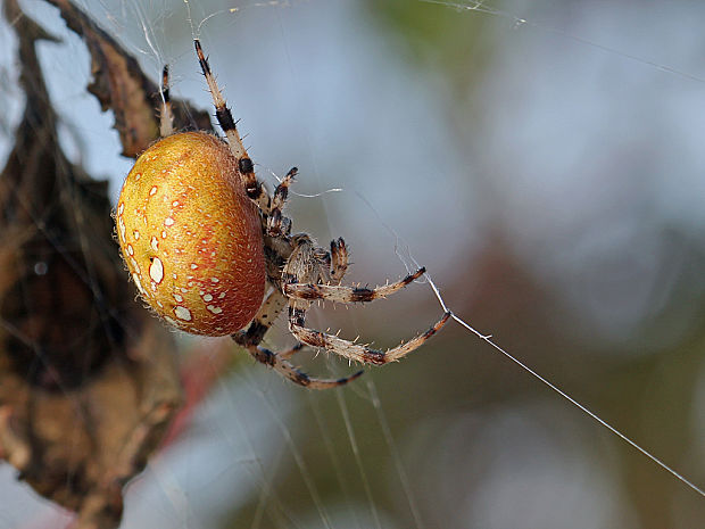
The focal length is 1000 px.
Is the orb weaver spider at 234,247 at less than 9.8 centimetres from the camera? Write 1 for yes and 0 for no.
1
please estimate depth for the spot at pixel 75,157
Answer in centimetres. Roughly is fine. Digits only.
8
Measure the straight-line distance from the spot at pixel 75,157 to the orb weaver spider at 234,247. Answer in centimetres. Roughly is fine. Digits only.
2
